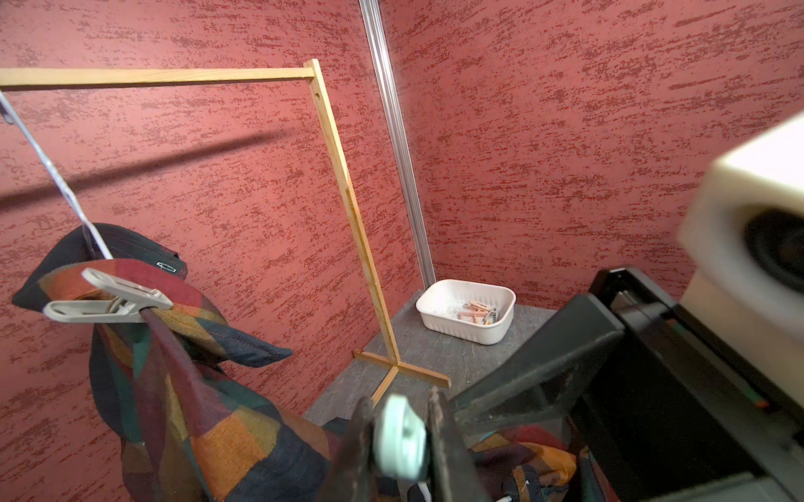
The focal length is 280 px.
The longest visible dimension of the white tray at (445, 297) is 9.9 inches.
